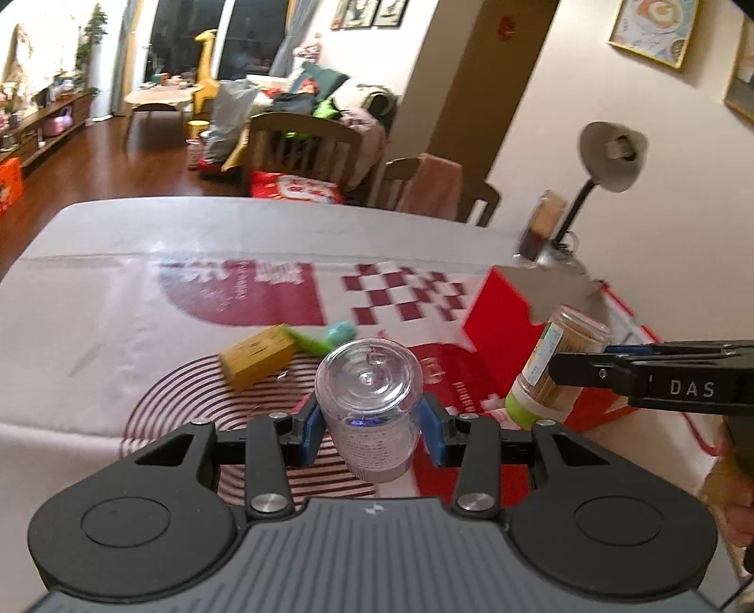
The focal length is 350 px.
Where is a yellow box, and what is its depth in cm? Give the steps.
Location: (263, 354)
Edges: (249, 338), (267, 375)
Apparent size = sqrt((267 - 249)^2 + (375 - 338)^2) = 41 px
Real size: about 4.0 cm
Distance from the camera = focal length * real size / apparent size = 350 * 4.0 / 41 = 34.1 cm
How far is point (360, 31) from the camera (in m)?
2.42
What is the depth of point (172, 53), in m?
2.94
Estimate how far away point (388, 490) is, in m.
0.28
